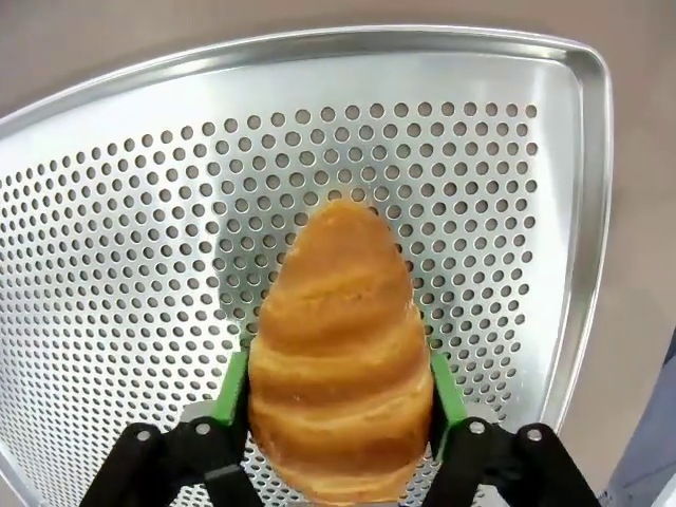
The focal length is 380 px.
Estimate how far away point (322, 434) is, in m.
0.10
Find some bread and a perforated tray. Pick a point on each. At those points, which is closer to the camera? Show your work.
Bread: pixel (341, 377), depth ≈ 10.2 cm
Perforated tray: pixel (161, 184), depth ≈ 12.8 cm
Depths: 10.2 < 12.8
Answer: bread
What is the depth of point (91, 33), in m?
0.11
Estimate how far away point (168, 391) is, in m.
0.16
